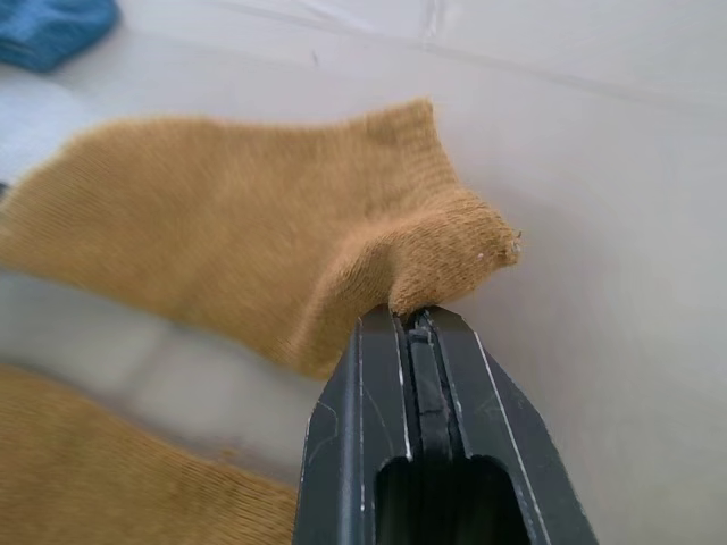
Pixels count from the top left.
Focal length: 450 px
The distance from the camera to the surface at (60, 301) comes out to 139 mm.
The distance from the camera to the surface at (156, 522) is 95 mm.
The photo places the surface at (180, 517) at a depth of 95 mm.
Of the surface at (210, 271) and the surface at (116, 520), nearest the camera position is the surface at (116, 520).
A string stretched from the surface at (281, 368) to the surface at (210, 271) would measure 33 mm.
